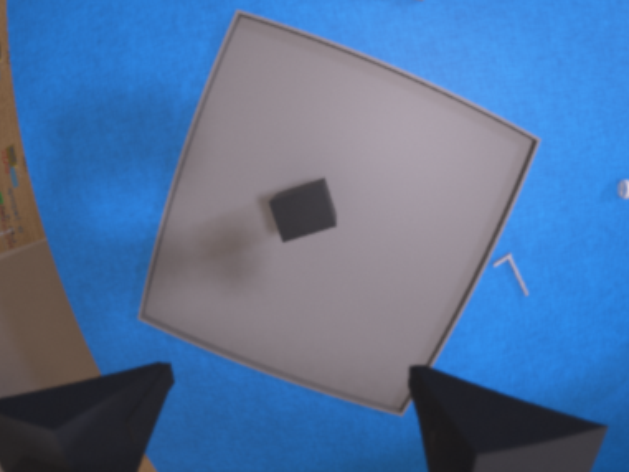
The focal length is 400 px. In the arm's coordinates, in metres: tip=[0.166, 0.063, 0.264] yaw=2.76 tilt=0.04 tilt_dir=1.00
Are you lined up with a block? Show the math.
Block: at (302, 210)
Going straight down, the gripper lands at: (318, 222)
Error right in the image ≈ -0.011 m
Error up in the image ≈ 0.009 m
Image right, in the arm's axes = (cos(yaw), sin(yaw)) = (cos(2.76), sin(2.76)) = (-0.928, 0.372)
Image up, in the arm's axes = (-sin(yaw), cos(yaw)) = (-0.372, -0.928)
Move = error right × image right + error up × image up = -0.011 × (-0.928, 0.372) + 0.009 × (-0.372, -0.928) = (0.007, -0.012) m
Goal = tip + move = (0.166, 0.063) + (0.007, -0.012) = (0.173, 0.051) m
Length of the move = √(0.007² + (-0.012)²) = 0.014 m
Lined up (within 0.02 m)? 0.014 < 0.02, so yes
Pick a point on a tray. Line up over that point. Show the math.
Tray: at (392, 202)
Going straight down, the gripper lands at: (318, 222)
Error right in the image ≈ 0.060 m
Error up in the image ≈ 0.006 m
Image right, in the arm's axes = (cos(yaw), sin(yaw)) = (cos(2.76), sin(2.76)) = (-0.928, 0.372)
Image up, in the arm's axes = (-sin(yaw), cos(yaw)) = (-0.372, -0.928)
Move = error right × image right + error up × image up = 0.060 × (-0.928, 0.372) + 0.006 × (-0.372, -0.928) = (-0.058, 0.017) m
Goal = tip + move = (0.166, 0.063) + (-0.058, 0.017) = (0.108, 0.080) m
Length of the move = √((-0.058)² + 0.017²) = 0.060 m
Already lined up (within 0.02 m)? 0.060 ≥ 0.02, so no
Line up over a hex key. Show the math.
Hex key: at (515, 271)
Going straight down, the gripper lands at: (318, 222)
Error right in the image ≈ 0.181 m
Error up in the image ≈ -0.061 m
Image right, in the arm's axes = (cos(yaw), sin(yaw)) = (cos(2.76), sin(2.76)) = (-0.928, 0.372)
Image up, in the arm's axes = (-sin(yaw), cos(yaw)) = (-0.372, -0.928)
Move = error right × image right + error up × image up = 0.181 × (-0.928, 0.372) + (-0.061) × (-0.372, -0.928) = (-0.145, 0.124) m
Goal = tip + move = (0.166, 0.063) + (-0.145, 0.124) = (0.021, 0.187) m
Length of the move = √((-0.145)² + 0.124²) = 0.191 m
Already lined up (within 0.02 m)? 0.191 ≥ 0.02, so no
